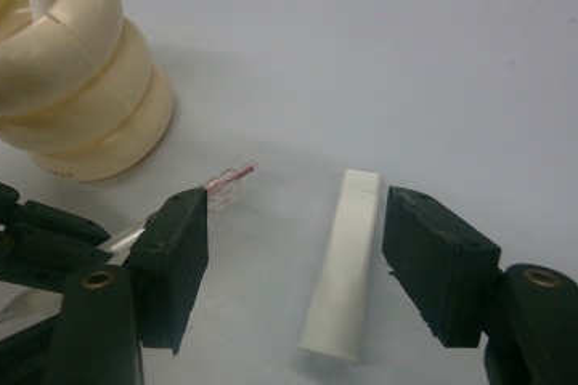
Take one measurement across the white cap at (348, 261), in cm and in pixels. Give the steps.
Actual size ≈ 8.6 cm
Edge pixels: (327, 354), (370, 171)
Apparent size = √((370 − 327)² + (354 − 171)²) = 188 px
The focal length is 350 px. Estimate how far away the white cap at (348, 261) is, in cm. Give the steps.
Depth = focal length × actual size ÷ apparent size = 350 × 8.6 ÷ 188 = 16.0 cm
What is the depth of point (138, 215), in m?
0.211
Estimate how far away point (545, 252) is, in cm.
15.7
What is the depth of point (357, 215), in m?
0.162
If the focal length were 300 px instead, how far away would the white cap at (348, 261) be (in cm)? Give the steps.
Depth = focal length × actual size ÷ apparent size = 300 × 8.6 ÷ 188 = 13.7 cm
